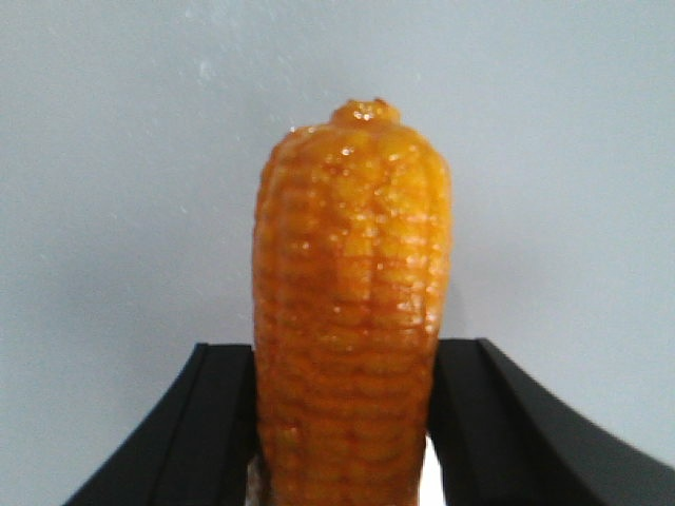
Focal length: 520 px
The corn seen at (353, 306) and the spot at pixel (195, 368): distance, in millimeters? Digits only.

34

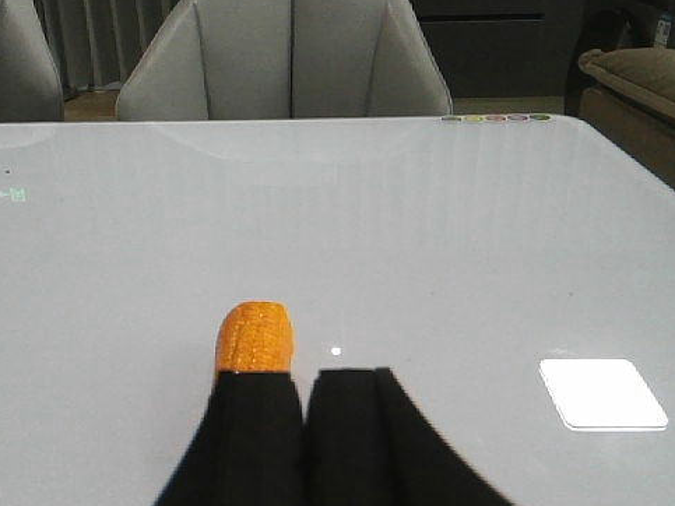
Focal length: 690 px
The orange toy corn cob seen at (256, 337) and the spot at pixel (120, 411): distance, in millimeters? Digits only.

90

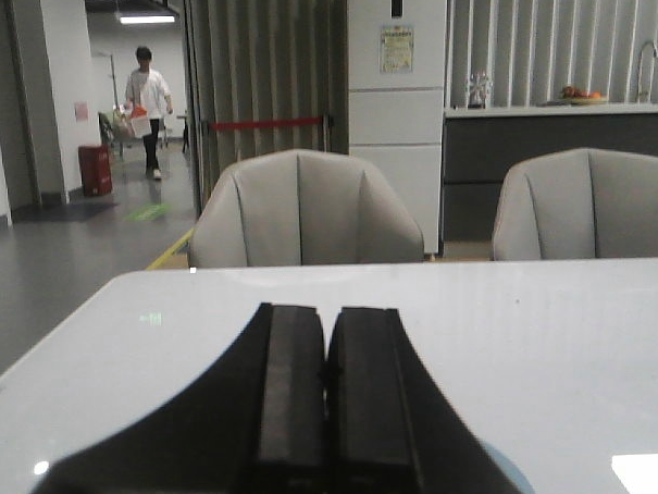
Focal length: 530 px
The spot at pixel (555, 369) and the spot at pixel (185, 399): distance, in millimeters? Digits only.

557

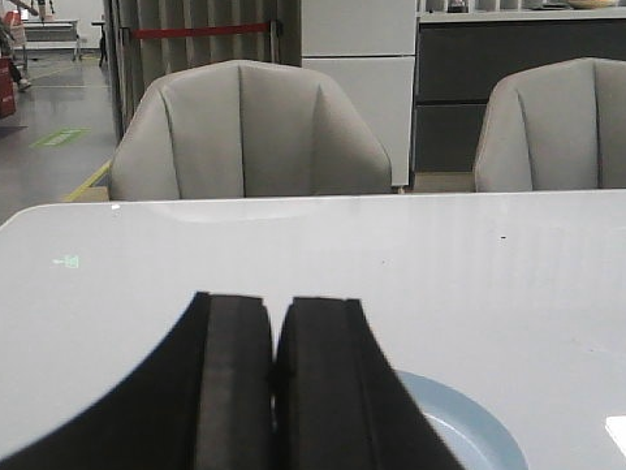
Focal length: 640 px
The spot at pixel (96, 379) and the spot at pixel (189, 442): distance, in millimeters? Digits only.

440

